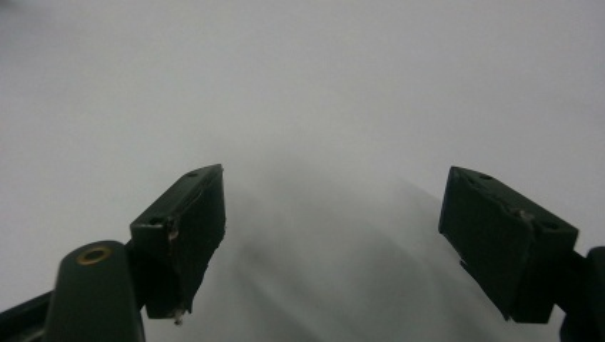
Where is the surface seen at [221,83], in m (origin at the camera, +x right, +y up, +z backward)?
(-0.045, 0.049, -0.175)

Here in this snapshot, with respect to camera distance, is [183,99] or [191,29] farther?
[191,29]

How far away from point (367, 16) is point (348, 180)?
14.1 centimetres

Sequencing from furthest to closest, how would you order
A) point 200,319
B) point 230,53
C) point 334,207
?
point 230,53, point 334,207, point 200,319

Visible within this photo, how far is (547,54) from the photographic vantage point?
207 millimetres

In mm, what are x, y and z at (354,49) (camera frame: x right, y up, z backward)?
(34, 79, -200)

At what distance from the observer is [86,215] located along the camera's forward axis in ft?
0.416

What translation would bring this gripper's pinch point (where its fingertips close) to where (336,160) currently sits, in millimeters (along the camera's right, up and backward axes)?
(8, 12, -38)

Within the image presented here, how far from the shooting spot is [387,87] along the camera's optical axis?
0.593ft

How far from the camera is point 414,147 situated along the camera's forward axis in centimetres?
15.7

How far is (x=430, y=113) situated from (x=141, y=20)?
19.2 centimetres

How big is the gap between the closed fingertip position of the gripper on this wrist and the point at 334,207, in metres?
0.026

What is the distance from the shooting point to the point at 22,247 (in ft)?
0.389

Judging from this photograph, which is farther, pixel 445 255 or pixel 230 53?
pixel 230 53

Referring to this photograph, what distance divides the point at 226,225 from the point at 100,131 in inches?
3.26

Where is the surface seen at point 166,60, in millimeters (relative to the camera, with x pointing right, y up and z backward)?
(-80, 65, -183)

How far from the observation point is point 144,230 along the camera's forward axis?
65 millimetres

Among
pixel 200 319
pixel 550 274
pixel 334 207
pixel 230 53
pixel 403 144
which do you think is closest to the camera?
pixel 550 274

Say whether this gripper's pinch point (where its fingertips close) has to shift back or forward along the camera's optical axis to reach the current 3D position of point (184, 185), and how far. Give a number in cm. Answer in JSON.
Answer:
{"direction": "back", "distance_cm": 3.1}

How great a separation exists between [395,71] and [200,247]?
0.524 ft

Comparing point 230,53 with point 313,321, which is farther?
point 230,53

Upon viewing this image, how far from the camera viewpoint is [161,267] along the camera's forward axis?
6.7cm

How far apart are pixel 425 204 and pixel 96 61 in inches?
7.74

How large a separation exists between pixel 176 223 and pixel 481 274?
78mm

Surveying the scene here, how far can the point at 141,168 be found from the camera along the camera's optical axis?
0.141m

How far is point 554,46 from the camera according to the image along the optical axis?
0.214 meters

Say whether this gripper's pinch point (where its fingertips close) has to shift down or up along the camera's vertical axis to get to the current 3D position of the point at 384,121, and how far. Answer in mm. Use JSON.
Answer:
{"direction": "up", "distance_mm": 33}
